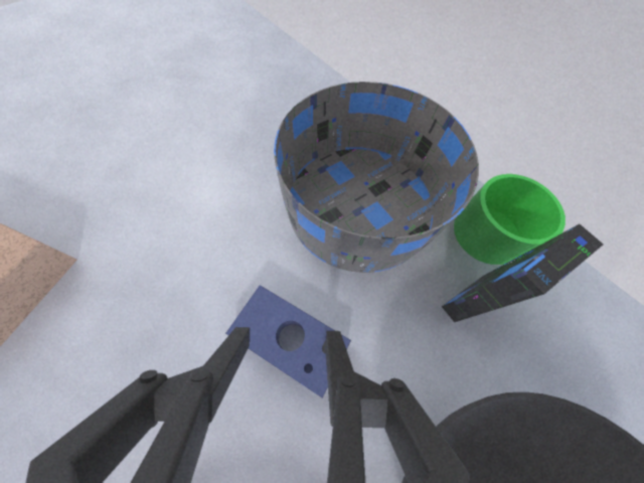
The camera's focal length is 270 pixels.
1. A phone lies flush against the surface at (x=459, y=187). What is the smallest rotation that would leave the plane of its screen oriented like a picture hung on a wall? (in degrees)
1
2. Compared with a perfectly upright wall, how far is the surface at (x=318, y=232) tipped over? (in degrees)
1
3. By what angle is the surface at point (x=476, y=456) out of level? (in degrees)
0
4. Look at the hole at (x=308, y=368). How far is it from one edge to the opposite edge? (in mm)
6
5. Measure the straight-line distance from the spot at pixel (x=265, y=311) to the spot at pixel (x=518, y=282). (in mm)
149
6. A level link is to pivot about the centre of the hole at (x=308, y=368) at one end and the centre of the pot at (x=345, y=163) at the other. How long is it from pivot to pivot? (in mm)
144
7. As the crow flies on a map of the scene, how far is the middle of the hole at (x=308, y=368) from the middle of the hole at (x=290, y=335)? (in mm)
23
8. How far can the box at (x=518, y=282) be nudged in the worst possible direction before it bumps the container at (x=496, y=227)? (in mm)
11
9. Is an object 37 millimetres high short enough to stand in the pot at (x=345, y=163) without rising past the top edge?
Yes
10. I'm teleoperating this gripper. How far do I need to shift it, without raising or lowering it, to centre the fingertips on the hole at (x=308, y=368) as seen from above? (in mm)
16
